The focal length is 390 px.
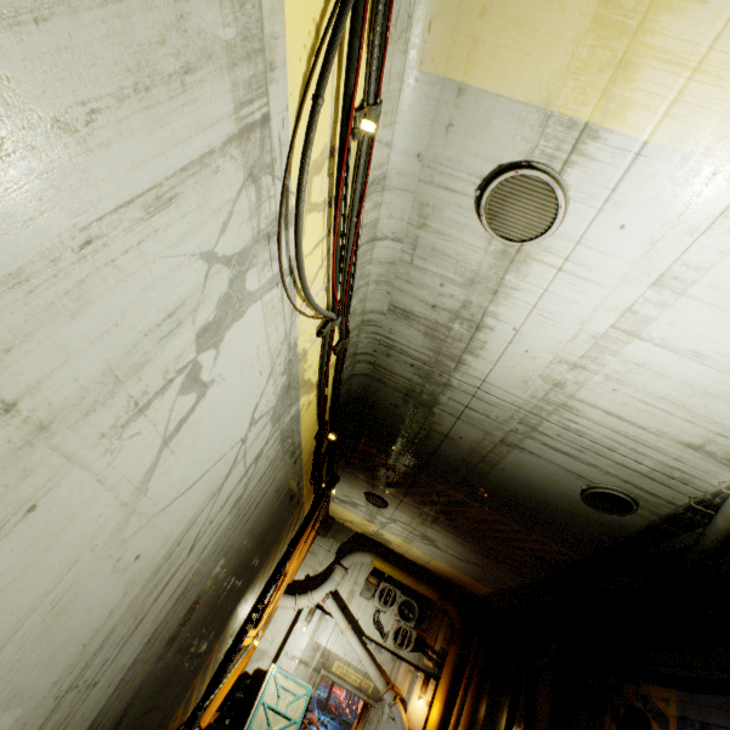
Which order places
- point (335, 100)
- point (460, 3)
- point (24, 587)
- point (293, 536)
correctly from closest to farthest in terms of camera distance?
1. point (24, 587)
2. point (335, 100)
3. point (460, 3)
4. point (293, 536)

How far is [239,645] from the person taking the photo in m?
9.66

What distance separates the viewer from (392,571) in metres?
14.7

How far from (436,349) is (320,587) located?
39.6 feet

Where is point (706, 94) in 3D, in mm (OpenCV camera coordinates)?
(2404, -1906, 2798)

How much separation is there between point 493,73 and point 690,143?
63.3 inches

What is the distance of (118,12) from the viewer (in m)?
1.30

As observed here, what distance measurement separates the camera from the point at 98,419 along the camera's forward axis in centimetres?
199

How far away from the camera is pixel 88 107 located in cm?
134

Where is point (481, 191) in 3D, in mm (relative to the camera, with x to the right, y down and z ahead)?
(1160, -1728, 3917)

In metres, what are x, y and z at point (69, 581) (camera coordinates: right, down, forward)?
(-1.80, 1.32, 2.33)

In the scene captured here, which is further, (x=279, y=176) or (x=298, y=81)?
(x=279, y=176)

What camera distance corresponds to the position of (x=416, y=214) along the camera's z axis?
4.47 meters

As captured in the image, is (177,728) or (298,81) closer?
(298,81)

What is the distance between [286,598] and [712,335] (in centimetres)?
1442

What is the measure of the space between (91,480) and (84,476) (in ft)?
0.25

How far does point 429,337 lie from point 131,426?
4.31 m

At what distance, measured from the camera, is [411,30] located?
10.4ft

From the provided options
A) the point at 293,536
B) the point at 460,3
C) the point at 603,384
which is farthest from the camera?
the point at 293,536

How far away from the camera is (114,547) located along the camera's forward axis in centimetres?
262

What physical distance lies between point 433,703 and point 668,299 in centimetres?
1495

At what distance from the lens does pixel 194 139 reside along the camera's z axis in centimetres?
180

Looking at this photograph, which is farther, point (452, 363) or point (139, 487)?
point (452, 363)
